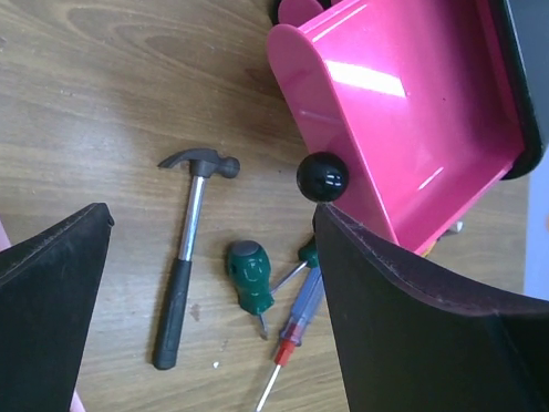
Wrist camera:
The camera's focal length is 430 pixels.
How much farther forward along the approach axis is the hammer at x=206, y=163 than the fingertips? Tell me briefly.

Around 0.128 m to go.

